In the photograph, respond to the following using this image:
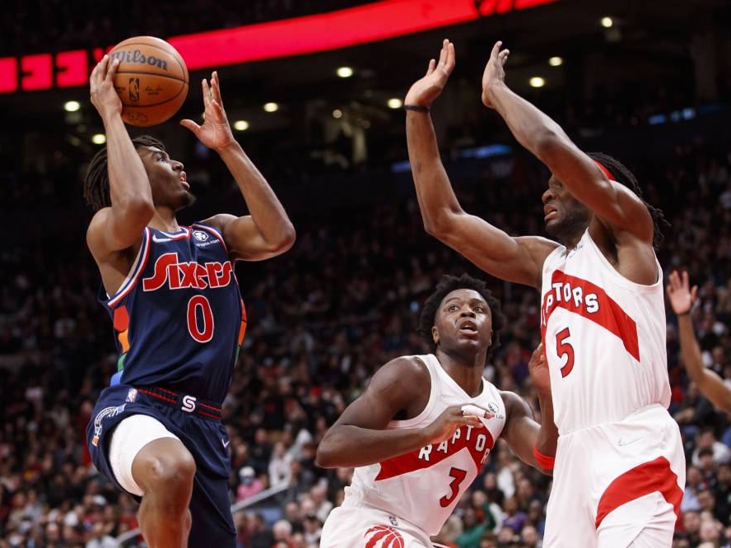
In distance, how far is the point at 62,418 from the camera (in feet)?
65.8

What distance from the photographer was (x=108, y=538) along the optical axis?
14.2 m

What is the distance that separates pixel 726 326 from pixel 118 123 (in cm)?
1053

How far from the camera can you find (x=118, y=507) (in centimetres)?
1512

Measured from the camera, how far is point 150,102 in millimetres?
5305

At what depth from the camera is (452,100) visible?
26.8 metres

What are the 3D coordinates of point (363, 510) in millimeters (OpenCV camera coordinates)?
(-10, 1127, 5254)

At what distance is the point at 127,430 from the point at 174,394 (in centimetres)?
30

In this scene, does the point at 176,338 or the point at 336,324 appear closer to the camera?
the point at 176,338

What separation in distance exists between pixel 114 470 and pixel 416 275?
52.9 feet

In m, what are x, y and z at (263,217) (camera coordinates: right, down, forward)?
(-0.50, -0.28, 5.42)

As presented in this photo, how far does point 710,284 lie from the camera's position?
1490 centimetres

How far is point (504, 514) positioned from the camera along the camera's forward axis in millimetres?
11739

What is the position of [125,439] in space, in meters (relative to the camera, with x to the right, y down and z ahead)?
(-1.02, 0.71, 4.71)

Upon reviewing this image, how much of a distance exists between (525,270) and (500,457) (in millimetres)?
8063

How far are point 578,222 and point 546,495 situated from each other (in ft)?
25.2

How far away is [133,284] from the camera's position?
5.02 m

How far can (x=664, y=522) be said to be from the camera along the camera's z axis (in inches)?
159

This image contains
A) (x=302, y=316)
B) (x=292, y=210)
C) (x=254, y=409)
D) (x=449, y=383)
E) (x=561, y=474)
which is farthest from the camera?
(x=292, y=210)

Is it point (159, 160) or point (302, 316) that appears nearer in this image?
point (159, 160)

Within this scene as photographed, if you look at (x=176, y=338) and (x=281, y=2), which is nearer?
(x=176, y=338)

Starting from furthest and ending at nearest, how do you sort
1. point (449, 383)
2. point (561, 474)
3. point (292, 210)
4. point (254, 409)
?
point (292, 210) > point (254, 409) > point (449, 383) > point (561, 474)

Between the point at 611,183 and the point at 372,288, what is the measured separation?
1742 centimetres
